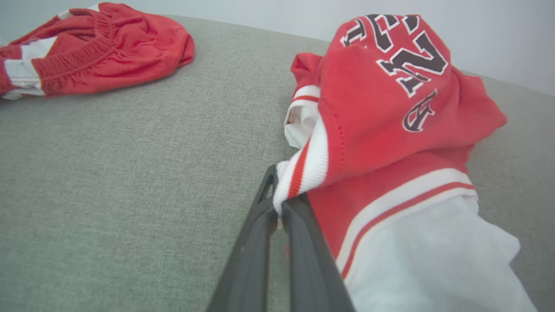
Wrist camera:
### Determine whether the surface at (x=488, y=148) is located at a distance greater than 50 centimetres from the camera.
No

